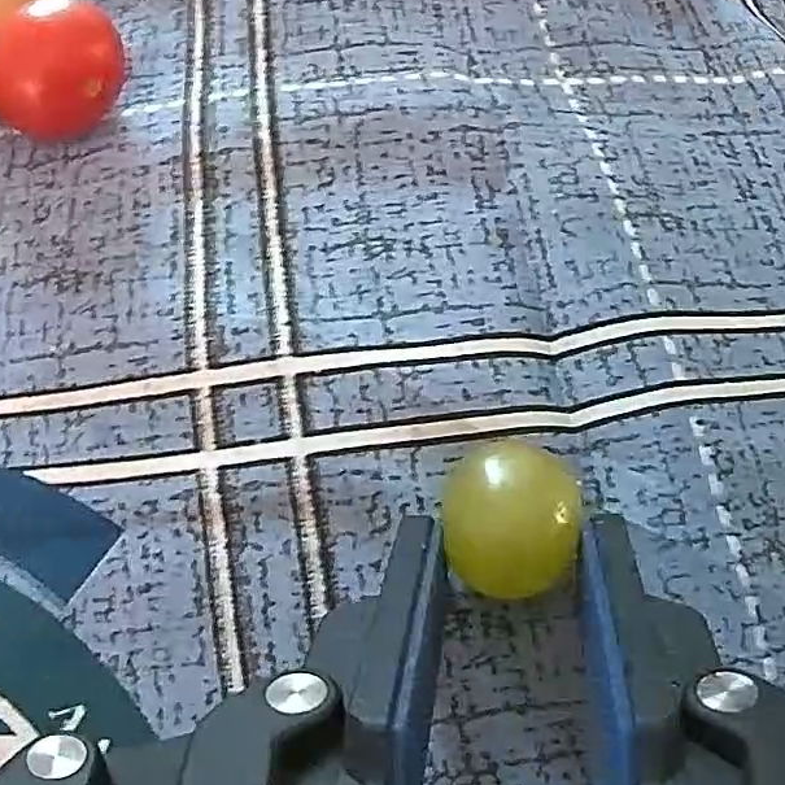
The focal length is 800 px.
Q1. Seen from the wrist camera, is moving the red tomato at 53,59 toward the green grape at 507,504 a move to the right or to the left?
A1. right

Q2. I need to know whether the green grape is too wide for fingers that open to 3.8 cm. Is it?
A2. No.

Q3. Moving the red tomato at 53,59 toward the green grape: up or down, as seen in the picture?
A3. down

